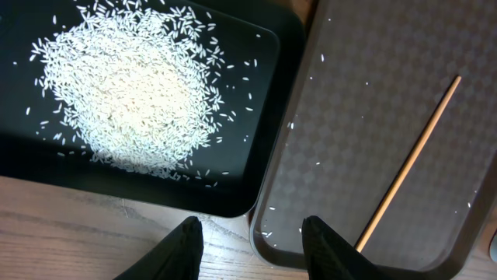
the tray at column 32, row 162 less than 0.1 meters from the end effector fingertips
Return a boolean.
false
